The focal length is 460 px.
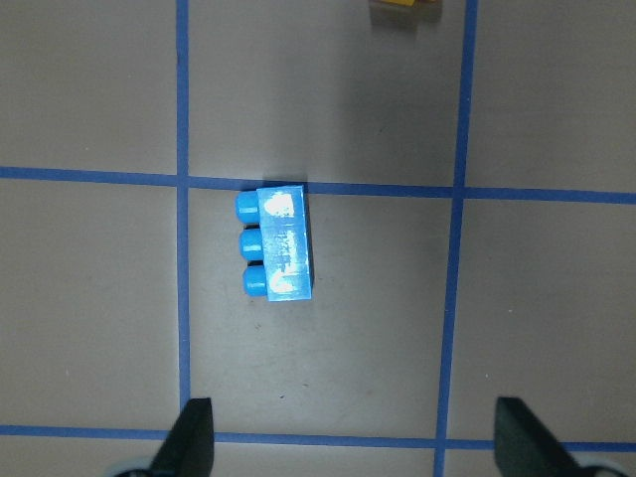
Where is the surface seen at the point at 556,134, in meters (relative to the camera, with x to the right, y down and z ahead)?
(0.203, -0.091, 0.397)

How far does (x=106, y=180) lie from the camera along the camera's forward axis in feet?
1.304

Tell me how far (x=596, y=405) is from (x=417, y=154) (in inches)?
11.48

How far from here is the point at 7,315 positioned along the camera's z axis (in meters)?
0.413

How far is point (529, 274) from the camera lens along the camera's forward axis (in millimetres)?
414

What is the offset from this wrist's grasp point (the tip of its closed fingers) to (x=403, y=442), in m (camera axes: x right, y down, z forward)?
(0.066, 0.133, 0.273)

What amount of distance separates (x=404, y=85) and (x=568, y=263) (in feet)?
0.707

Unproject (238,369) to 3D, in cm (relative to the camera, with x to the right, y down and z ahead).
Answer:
(-7.6, 11.8, 42.3)

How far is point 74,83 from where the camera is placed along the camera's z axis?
1.268 ft

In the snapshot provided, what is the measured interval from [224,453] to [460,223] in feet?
1.004

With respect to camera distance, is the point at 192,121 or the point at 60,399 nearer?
the point at 192,121

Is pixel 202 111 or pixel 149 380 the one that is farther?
pixel 149 380

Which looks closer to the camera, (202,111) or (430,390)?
(202,111)

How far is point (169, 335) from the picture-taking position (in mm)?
418

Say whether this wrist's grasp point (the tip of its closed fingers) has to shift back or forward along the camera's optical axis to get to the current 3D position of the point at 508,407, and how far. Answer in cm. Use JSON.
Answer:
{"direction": "back", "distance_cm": 2.4}

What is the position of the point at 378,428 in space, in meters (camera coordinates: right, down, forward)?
(0.054, 0.177, 0.433)

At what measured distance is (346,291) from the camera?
0.414 m

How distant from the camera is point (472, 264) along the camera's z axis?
412mm

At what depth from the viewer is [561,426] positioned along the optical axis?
435mm

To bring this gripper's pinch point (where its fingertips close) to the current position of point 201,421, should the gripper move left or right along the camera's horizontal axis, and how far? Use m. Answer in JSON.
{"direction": "left", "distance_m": 0.047}

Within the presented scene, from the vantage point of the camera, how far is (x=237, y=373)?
1.389 feet

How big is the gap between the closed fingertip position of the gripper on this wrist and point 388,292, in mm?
259

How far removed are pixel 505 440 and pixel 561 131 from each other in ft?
1.115

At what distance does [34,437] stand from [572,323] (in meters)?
0.511

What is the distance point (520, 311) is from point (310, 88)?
0.892 feet
